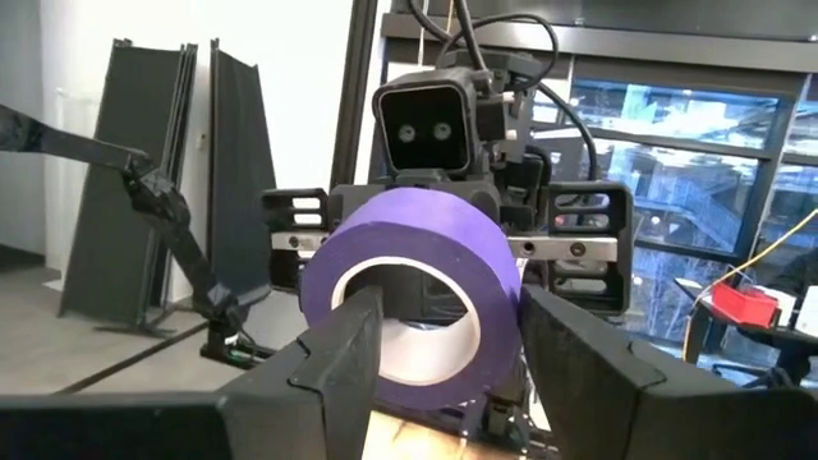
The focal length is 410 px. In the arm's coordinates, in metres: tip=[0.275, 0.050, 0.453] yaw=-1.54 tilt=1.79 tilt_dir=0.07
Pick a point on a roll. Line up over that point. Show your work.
Roll: at (423, 256)
Spot straight below the gripper: (456, 299)
Error right in the image: about -0.010 m
Error up in the image: about -0.001 m
Image right, in the arm's axes = (cos(yaw), sin(yaw)) = (cos(-1.54), sin(-1.54)) = (0.031, -1.000)
Image up, in the arm's axes = (-sin(yaw), cos(yaw)) = (1.000, 0.031)
Move = error right * image right + error up * image up = -0.010 * (0.031, -1.000) + (-0.001) * (1.000, 0.031) = (-0.001, 0.010) m
New position = tip + move = (0.275, 0.050) + (-0.001, 0.010) = (0.274, 0.060) m
Distance to move = sqrt((-0.001)^2 + 0.010^2) = 0.010 m
Lined up already (within 0.02 m)? 0.010 < 0.02, so yes
